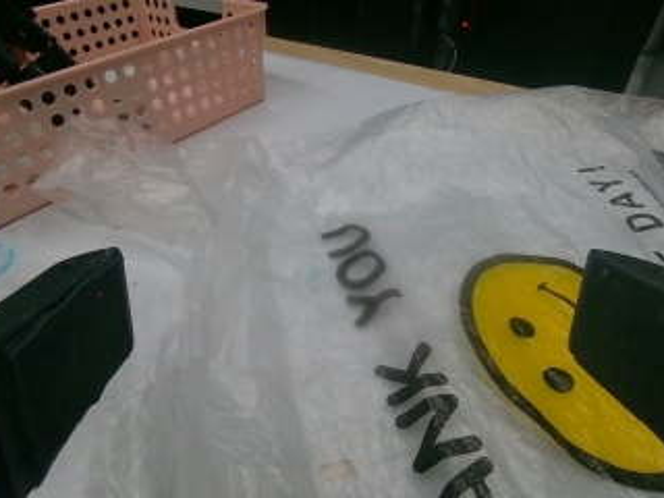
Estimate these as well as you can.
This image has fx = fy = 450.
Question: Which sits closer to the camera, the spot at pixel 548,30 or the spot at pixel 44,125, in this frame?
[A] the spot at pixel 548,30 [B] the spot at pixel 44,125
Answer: [B] the spot at pixel 44,125

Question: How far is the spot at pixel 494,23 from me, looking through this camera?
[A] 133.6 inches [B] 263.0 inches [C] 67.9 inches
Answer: [C] 67.9 inches

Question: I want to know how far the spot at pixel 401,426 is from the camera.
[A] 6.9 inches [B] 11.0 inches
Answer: [A] 6.9 inches

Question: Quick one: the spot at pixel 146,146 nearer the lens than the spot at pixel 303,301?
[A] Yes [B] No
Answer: [B] No

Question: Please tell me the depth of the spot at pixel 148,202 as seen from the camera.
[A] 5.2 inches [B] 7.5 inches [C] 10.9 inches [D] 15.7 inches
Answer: [C] 10.9 inches

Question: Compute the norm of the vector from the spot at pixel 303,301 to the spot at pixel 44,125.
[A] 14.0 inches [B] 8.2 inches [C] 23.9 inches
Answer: [B] 8.2 inches

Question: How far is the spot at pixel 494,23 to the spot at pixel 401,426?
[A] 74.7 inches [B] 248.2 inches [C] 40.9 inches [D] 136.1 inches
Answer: [A] 74.7 inches

